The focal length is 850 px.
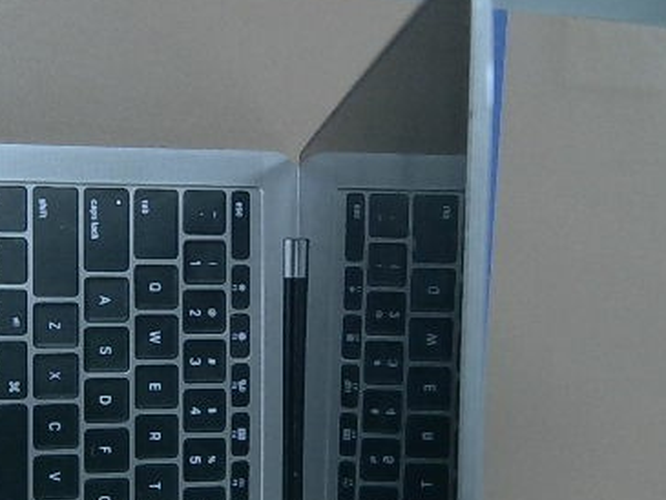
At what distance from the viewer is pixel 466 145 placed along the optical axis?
0.14 m

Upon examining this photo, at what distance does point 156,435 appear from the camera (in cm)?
31.1

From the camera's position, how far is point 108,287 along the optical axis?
1.015 feet

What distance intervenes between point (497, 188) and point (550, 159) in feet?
0.09

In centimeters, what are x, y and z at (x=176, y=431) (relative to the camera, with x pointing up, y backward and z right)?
(-6.9, -31.3, -5.9)

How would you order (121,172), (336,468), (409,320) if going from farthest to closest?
(121,172) → (336,468) → (409,320)

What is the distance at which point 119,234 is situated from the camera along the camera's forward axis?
0.31 m

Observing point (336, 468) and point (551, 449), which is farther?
point (551, 449)

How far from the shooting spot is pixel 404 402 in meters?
0.18

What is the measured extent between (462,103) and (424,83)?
0.085ft

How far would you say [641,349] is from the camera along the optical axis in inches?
14.82

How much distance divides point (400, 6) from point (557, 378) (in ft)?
0.55

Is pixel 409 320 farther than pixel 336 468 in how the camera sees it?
No

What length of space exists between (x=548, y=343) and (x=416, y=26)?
0.22 m

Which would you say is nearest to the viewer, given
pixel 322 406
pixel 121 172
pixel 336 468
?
pixel 336 468

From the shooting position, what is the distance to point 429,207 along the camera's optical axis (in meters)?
0.16

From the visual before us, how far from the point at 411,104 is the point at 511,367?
21.1 cm

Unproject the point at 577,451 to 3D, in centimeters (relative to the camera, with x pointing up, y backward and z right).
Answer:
(-8.6, -36.8, 10.4)

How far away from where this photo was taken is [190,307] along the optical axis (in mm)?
317

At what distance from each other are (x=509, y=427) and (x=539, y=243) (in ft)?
0.26

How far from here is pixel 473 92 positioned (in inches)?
5.42

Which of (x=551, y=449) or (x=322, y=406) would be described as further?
(x=551, y=449)

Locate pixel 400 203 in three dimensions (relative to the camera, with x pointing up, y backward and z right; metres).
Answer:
(0.010, -0.187, 0.014)
